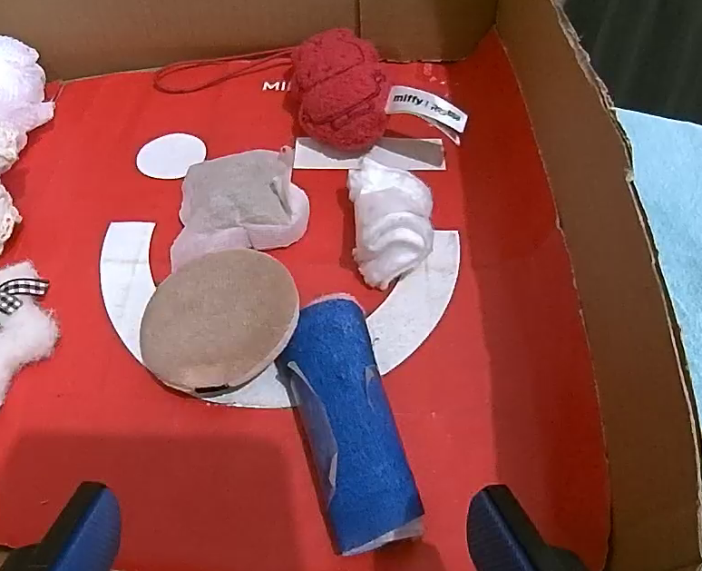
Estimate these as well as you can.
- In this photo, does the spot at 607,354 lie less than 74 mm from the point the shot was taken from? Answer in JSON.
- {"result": false}
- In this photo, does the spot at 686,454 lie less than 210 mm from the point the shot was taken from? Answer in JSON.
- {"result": true}
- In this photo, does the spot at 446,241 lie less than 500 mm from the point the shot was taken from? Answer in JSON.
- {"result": true}
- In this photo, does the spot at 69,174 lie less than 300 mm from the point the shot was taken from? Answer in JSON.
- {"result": true}
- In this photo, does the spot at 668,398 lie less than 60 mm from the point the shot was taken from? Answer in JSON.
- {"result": false}
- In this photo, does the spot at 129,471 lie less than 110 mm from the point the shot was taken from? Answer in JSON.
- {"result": false}
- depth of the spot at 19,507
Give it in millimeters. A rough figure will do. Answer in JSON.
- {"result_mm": 142}
